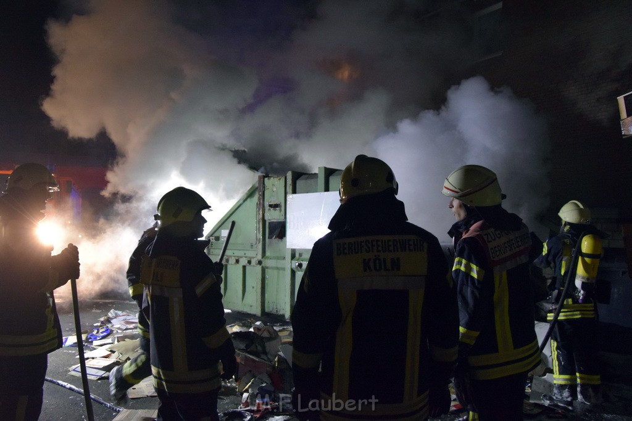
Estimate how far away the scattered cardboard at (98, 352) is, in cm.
512.1
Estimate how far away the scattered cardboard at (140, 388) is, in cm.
408.2
